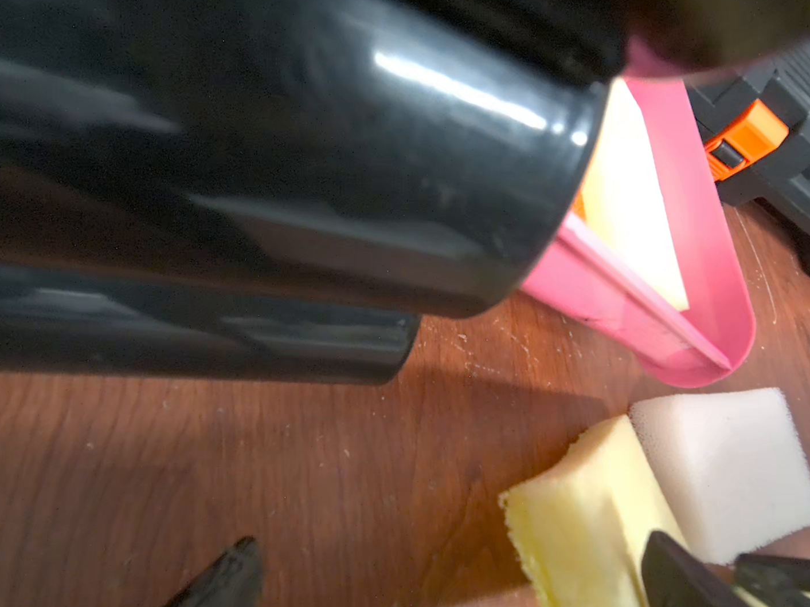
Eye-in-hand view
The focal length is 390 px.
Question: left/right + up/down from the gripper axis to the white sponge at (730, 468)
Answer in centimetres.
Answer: right: 13.5 centimetres; down: 5.4 centimetres

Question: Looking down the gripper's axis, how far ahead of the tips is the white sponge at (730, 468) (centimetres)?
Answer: 7.7 centimetres

